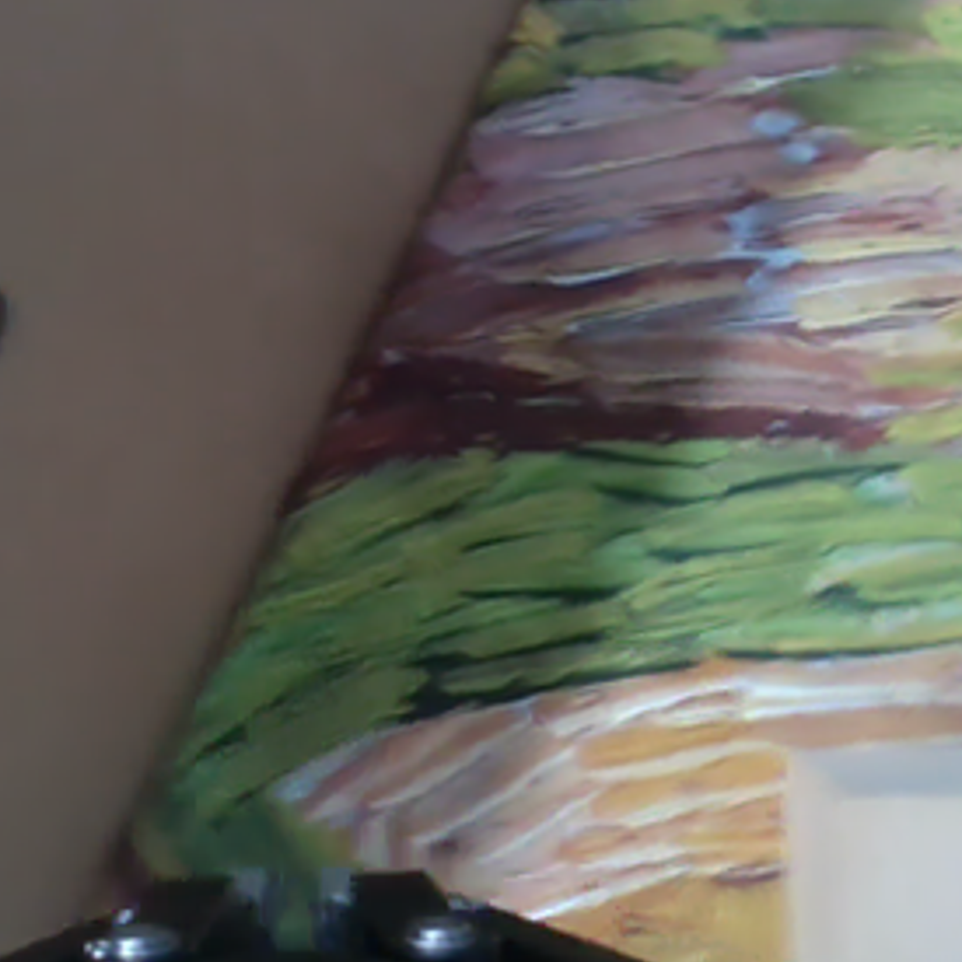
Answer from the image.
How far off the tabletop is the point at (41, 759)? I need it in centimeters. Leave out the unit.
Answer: 4.9
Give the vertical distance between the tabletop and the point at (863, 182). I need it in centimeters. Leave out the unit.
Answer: 0.0
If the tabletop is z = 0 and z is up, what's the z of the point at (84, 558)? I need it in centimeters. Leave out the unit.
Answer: 6.5
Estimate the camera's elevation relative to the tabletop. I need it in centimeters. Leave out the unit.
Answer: 41.7
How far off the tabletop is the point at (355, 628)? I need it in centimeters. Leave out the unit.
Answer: 0.0
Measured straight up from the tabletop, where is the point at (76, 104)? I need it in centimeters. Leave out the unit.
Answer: 12.5
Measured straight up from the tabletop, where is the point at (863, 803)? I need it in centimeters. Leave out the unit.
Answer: 5.3
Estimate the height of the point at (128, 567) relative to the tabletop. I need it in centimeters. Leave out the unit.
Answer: 5.0
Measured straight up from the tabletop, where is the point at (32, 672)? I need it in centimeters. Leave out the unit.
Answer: 6.5
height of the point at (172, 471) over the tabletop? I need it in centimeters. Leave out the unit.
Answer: 5.0
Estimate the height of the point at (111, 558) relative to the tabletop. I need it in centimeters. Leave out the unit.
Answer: 5.7
